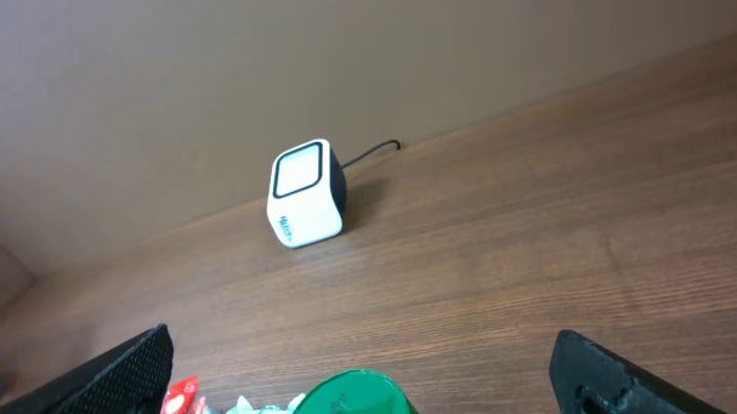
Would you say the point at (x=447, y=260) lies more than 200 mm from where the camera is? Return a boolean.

True

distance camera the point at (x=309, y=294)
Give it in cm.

I'd estimate 41.1 cm.

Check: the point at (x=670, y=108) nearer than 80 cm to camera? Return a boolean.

True

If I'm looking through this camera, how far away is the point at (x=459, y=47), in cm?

52.5 cm.

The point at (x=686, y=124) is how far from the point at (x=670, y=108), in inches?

Roughly 1.5 in.

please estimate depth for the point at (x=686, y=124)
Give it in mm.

Depth: 381 mm.

